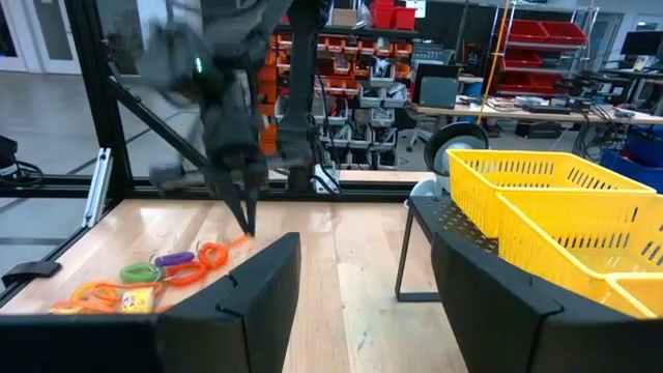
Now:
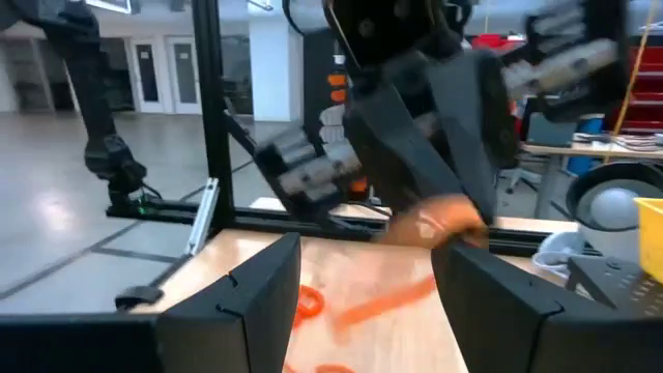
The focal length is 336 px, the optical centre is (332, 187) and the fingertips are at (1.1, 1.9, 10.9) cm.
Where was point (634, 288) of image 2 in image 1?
[443, 213]
